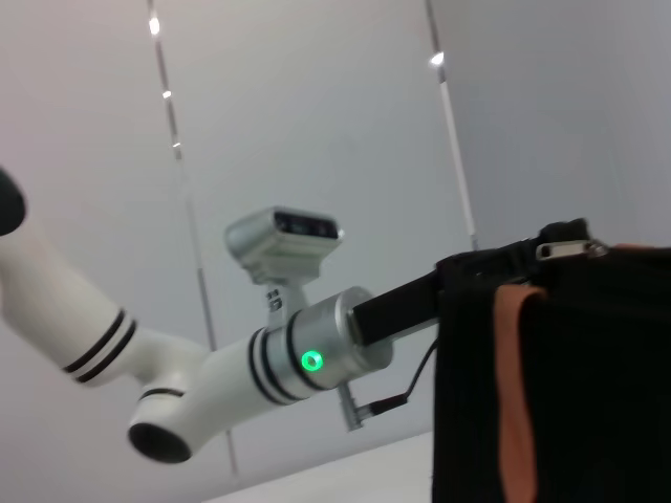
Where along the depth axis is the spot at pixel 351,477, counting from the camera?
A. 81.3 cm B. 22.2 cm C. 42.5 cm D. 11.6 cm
A. 81.3 cm
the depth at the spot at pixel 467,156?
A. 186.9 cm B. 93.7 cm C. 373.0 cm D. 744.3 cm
B. 93.7 cm
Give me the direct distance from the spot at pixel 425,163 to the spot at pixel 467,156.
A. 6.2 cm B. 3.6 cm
A. 6.2 cm
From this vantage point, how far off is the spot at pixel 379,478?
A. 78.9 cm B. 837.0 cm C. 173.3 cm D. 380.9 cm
A. 78.9 cm
